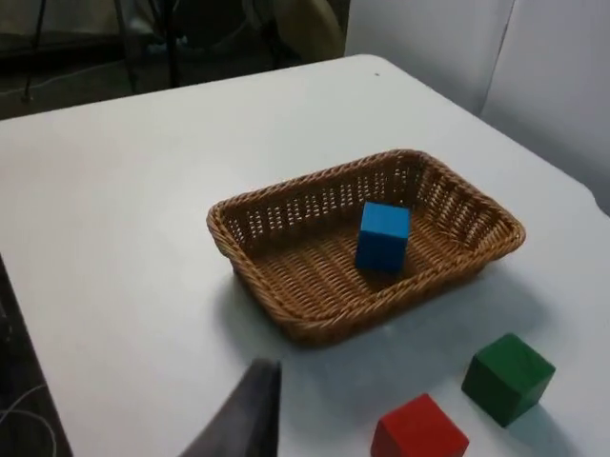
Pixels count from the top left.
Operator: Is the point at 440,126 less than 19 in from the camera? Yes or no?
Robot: No
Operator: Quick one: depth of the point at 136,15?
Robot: 244.9 cm, roughly.
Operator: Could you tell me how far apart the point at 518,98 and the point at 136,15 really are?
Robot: Roughly 199.5 cm in a straight line.
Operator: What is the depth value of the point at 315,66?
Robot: I'd say 101.6 cm.
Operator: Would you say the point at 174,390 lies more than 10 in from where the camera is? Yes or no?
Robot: Yes
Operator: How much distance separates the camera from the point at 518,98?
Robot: About 90.5 cm from the camera.
